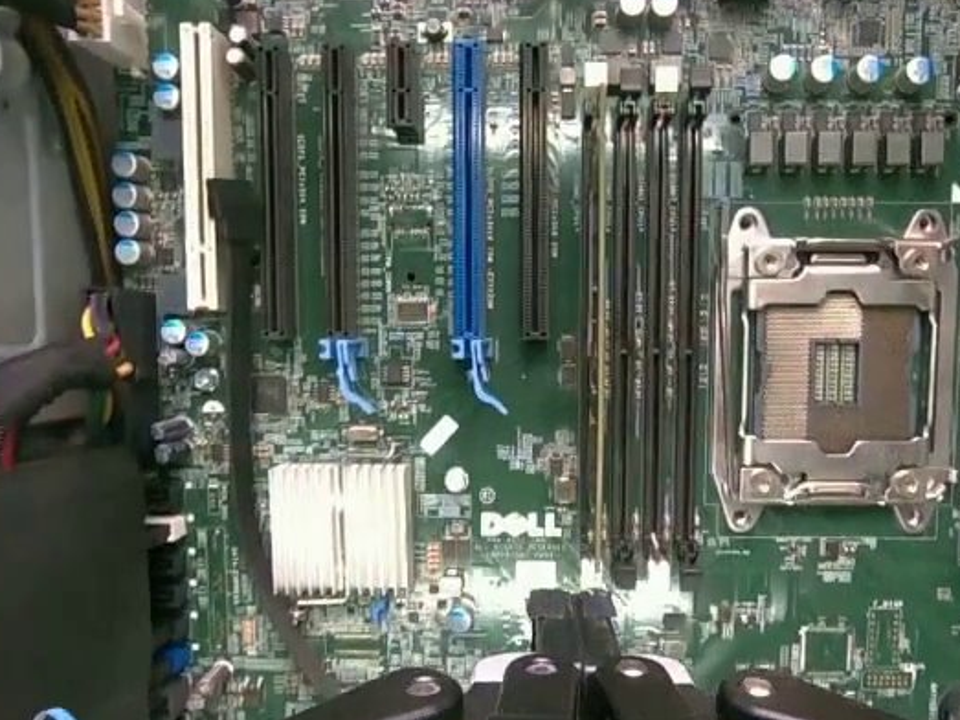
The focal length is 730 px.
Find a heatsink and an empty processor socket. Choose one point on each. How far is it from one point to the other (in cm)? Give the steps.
Heatsink: at (342, 526), depth ≈ 23.2 cm
Empty processor socket: at (834, 371), depth ≈ 23.1 cm
Gap across the image ≈ 16.5 cm
Depth gap = 23.2 - 23.1 = 0.1 cm
Straight-line distance = sqrt(gap across the image^2 + depth gap^2) = sqrt(16.5^2 + 0.1^2) = 16.5 cm
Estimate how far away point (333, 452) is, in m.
0.239
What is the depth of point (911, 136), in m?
0.224
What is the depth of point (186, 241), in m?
0.221
